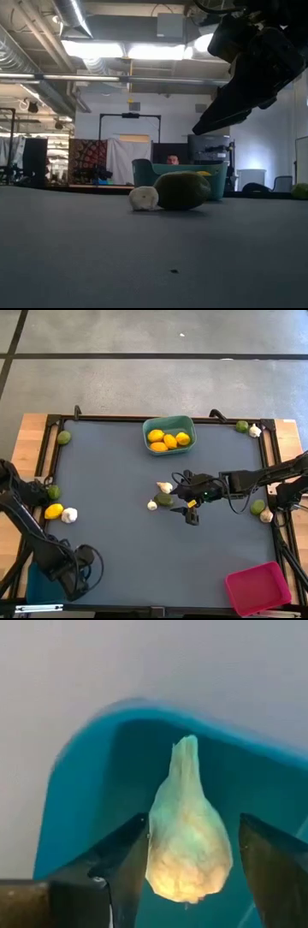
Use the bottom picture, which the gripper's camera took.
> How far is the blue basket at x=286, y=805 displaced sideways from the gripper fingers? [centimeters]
5.6 cm to the right.
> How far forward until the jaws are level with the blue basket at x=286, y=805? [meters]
0.035 m.
